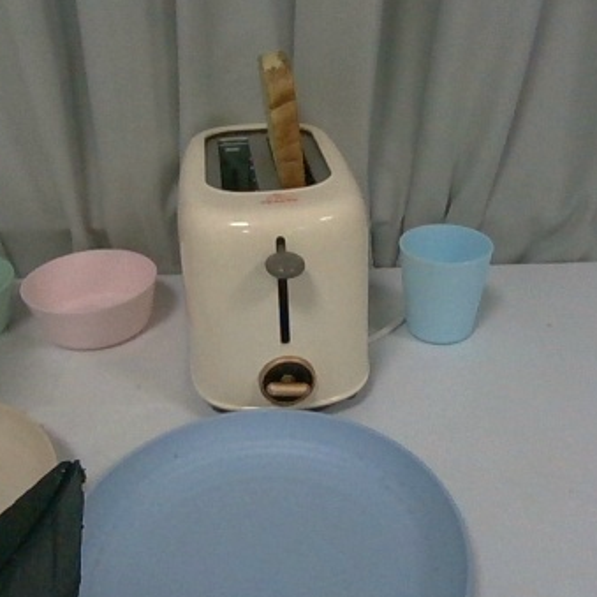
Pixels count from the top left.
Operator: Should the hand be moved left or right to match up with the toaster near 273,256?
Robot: Left.
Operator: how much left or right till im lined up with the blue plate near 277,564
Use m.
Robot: 0.012 m left.
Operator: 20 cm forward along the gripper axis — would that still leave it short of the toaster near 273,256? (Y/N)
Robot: Y.
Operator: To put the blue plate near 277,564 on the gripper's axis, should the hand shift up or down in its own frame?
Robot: Down.
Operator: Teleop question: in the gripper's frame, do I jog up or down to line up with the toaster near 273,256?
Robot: Down.
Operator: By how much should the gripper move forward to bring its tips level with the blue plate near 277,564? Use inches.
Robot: 7.6 in.
